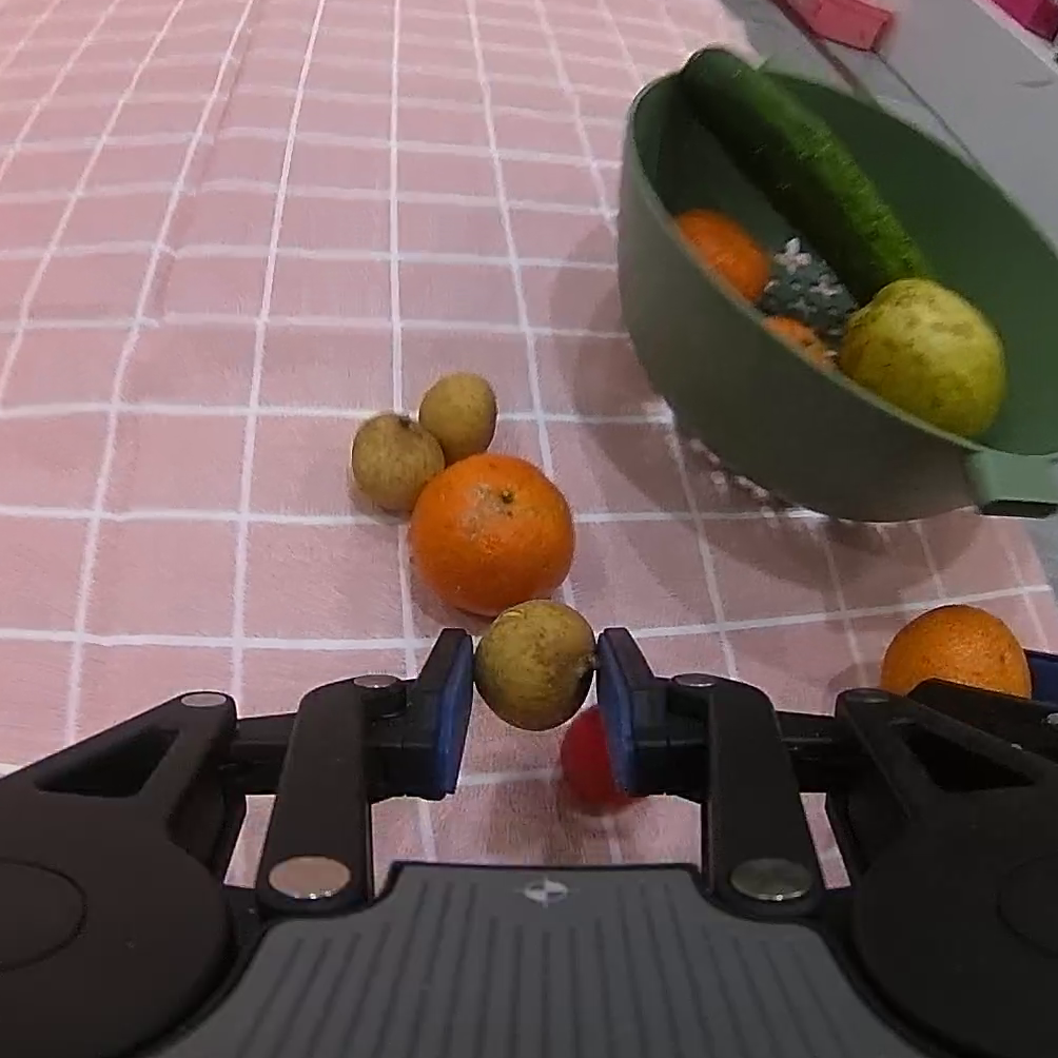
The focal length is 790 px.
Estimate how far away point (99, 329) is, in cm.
24.2
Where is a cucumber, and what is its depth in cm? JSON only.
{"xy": [782, 145], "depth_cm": 26.3}
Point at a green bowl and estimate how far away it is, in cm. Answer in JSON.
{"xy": [794, 427], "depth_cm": 20.8}
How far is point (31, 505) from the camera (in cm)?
20.1
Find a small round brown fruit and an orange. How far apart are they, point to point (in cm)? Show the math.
Small round brown fruit: at (395, 455), depth ≈ 21.5 cm
Orange: at (489, 526), depth ≈ 19.6 cm
Gap across the image ≈ 3.3 cm
Depth gap = 21.5 − 19.6 = 1.9 cm
Total distance = √(gap across the image² + depth gap²) = √(3.3² + 1.9²) = 3.8 cm
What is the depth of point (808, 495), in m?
0.234
